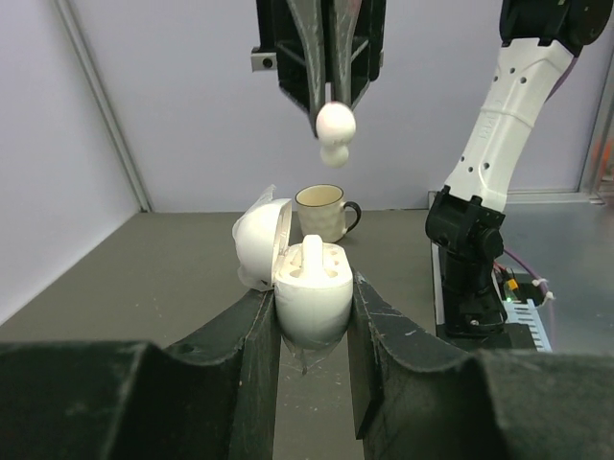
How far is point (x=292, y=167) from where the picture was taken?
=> 33.7 inches
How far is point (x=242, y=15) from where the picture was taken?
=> 28.1 inches
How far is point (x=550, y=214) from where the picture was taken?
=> 27.2 inches
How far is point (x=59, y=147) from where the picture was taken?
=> 30.3 inches
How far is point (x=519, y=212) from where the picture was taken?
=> 28.0 inches
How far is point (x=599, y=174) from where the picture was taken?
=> 27.7 inches
